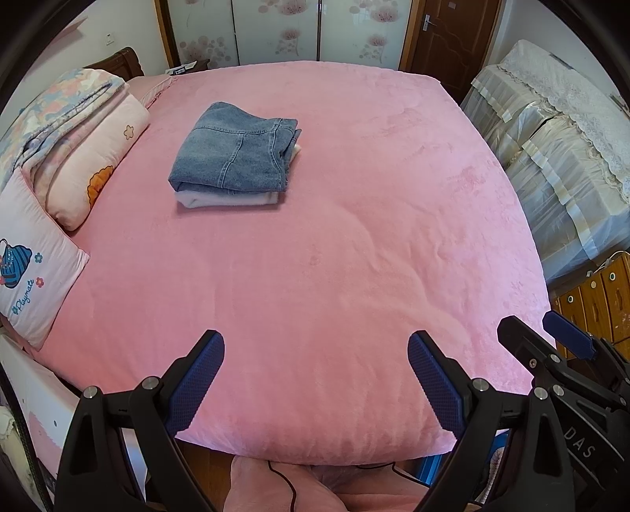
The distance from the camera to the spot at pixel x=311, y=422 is 0.344 m.
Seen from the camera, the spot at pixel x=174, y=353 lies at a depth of 0.383 m.
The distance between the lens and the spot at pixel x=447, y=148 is 0.672 m.
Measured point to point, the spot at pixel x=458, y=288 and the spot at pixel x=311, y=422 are 0.394 m apart.
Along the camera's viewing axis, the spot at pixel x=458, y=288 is 0.452 m out.
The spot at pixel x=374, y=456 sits 0.316 m from the camera.
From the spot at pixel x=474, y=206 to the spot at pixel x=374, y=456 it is 0.650 m.
